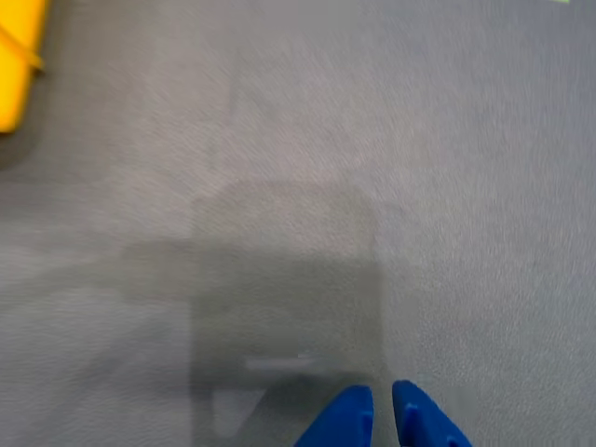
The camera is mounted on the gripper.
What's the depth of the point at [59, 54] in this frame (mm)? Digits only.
99
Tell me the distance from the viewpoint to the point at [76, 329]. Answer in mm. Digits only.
90
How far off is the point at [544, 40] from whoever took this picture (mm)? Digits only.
117
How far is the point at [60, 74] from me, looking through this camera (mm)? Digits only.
98
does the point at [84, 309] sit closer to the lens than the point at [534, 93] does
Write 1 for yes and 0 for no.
1
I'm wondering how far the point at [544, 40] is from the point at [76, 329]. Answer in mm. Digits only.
183
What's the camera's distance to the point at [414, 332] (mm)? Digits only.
99
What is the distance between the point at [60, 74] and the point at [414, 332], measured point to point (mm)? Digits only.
134
